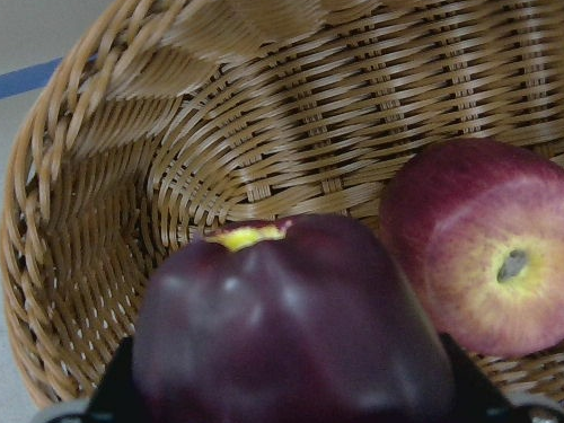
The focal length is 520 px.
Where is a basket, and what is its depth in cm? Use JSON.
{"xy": [346, 31], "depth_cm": 22.4}
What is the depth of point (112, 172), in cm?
21.0
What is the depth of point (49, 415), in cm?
10.9
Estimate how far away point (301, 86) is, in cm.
22.6
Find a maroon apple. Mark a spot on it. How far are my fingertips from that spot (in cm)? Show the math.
Where the fingertips would meet: pixel (283, 352), depth ≈ 16.0 cm
Maroon apple: pixel (283, 326), depth ≈ 11.3 cm
Ahead = object depth - fingertip depth = 11.3 - 16.0 = -4.7 cm
Right of the fingertips ≈ -0.3 cm
Down from the fingertips ≈ -2.3 cm
Total distance = √(ahead² + right² + down²) = √((-4.7)² + (-0.3)² + (-2.3)²) = 5.2 cm
